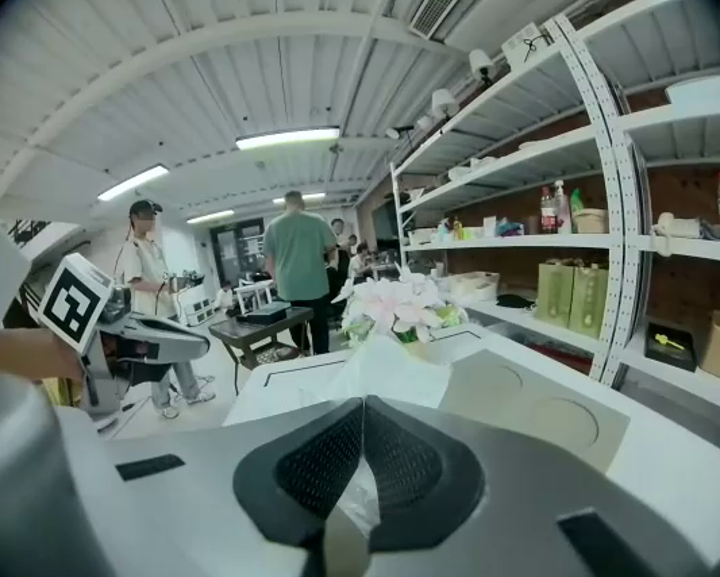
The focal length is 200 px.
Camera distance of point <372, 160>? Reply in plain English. I'd estimate 3.79 meters.
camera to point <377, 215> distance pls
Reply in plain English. It's 3.21 meters away.
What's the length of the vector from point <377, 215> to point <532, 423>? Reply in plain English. Roughly 3.34 meters.
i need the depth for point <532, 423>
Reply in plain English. Approximately 0.15 meters.
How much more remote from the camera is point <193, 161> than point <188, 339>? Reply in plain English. Looks like 2.18 meters.
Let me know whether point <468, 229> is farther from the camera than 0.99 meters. Yes.
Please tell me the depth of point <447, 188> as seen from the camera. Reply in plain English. Its depth is about 1.34 meters.
